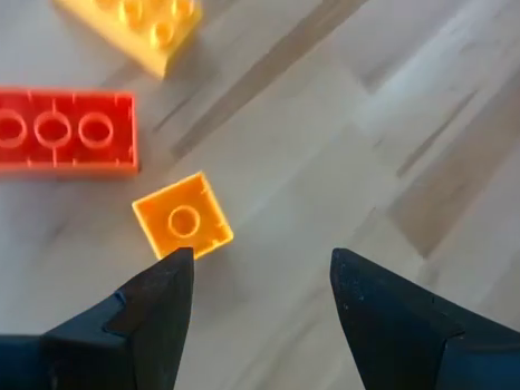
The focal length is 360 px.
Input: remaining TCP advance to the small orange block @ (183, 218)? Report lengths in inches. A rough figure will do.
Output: 2 inches
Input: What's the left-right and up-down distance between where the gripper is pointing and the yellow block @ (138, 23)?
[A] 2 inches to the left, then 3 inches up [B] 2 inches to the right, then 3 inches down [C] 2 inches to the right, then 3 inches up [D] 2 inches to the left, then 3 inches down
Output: A
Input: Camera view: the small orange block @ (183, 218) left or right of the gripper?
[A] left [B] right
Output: A
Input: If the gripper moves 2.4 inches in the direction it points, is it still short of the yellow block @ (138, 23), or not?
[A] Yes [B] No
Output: A
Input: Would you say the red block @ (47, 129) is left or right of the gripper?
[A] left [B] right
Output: A
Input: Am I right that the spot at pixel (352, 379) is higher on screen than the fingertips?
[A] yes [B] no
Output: B
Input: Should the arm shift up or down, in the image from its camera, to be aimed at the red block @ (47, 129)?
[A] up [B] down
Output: A
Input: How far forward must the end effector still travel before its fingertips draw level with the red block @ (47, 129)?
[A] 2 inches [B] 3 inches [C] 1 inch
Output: A
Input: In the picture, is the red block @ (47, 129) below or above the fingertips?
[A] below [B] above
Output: B
